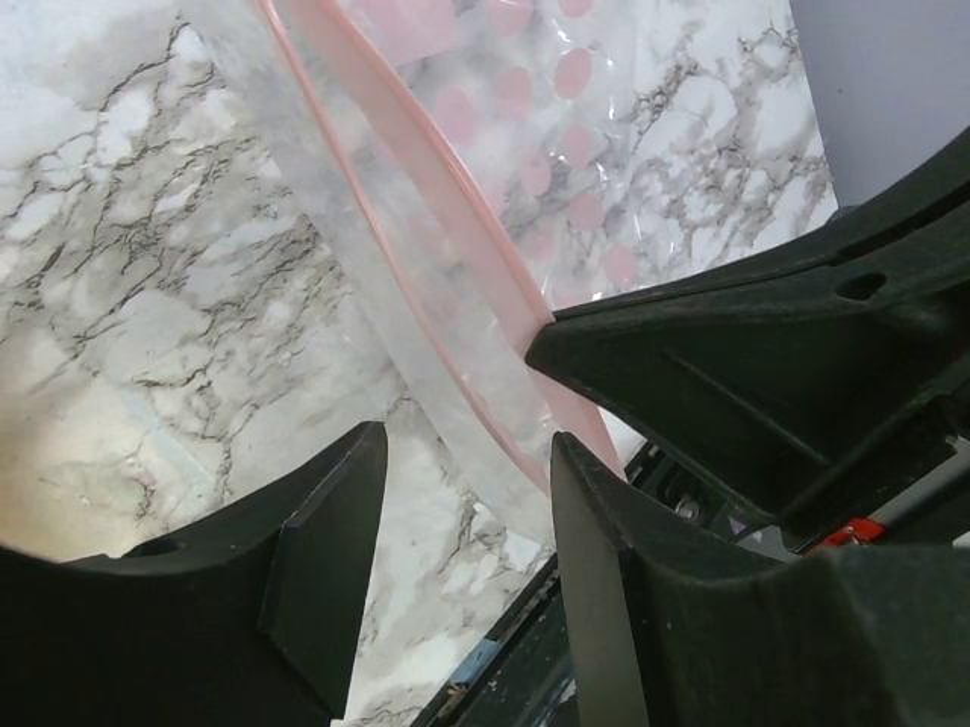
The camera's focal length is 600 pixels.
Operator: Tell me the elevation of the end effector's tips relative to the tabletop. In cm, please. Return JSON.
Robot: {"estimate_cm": 16.2}
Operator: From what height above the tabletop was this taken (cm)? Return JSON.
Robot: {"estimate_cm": 28.3}
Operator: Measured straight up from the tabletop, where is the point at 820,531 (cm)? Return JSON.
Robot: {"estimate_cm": 22.0}
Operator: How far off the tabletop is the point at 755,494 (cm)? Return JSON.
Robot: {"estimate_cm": 20.3}
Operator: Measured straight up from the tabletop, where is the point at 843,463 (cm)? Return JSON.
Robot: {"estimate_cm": 22.4}
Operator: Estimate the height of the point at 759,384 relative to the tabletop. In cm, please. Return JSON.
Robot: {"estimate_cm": 20.6}
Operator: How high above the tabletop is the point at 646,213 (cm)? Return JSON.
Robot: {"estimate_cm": 0.0}
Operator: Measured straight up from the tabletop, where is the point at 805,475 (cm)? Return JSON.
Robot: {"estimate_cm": 21.4}
